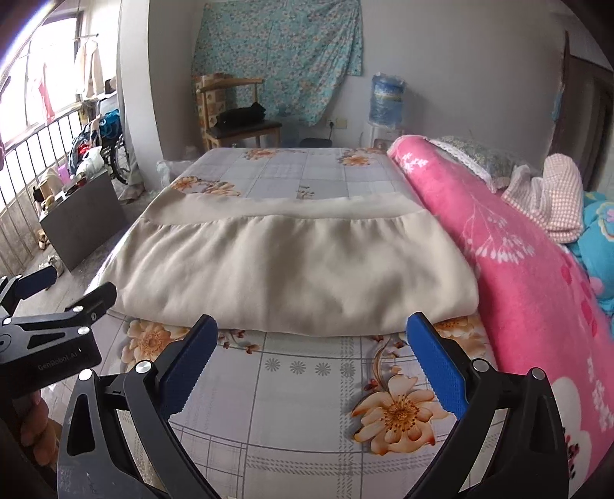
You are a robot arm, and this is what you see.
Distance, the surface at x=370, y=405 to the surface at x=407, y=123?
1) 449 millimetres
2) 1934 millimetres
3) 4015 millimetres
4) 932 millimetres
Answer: 2
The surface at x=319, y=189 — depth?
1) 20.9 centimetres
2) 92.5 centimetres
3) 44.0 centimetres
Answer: 3
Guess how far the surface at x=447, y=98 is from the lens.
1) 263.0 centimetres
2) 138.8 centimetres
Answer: 2
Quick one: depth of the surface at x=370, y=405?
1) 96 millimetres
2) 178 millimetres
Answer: 2
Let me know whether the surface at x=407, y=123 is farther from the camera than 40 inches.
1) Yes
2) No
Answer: 1
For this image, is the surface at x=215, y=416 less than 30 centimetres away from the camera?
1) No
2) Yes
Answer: 2
